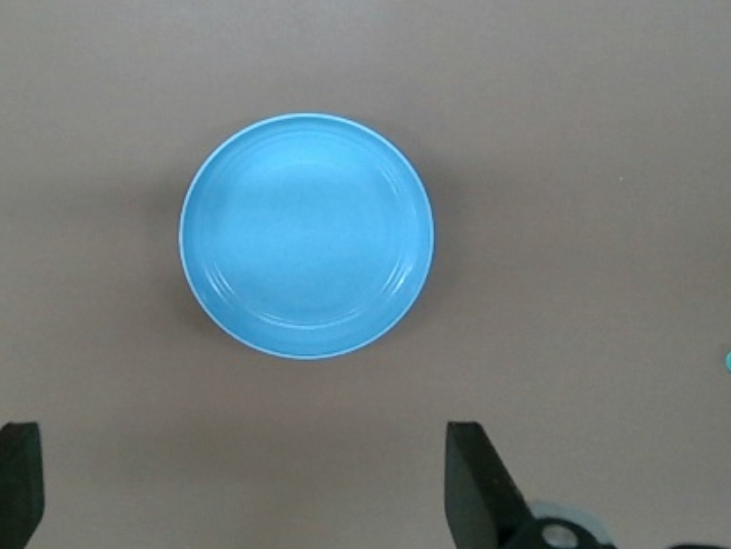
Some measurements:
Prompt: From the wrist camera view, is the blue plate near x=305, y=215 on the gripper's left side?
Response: No.

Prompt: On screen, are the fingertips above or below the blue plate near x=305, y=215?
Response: Below.

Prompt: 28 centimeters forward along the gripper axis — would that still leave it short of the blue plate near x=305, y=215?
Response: Yes.

